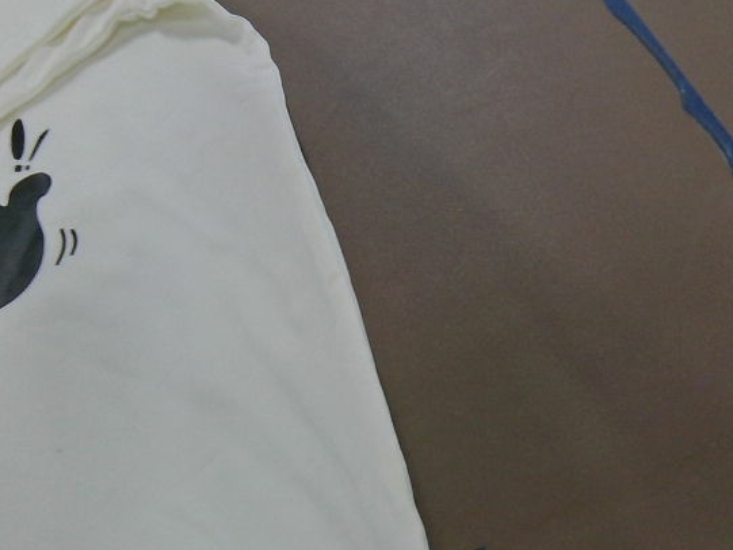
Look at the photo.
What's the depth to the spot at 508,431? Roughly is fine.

Depth: 27 cm.

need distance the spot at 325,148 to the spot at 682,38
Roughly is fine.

About 19 cm, straight-line.

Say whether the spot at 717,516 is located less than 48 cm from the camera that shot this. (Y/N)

Y

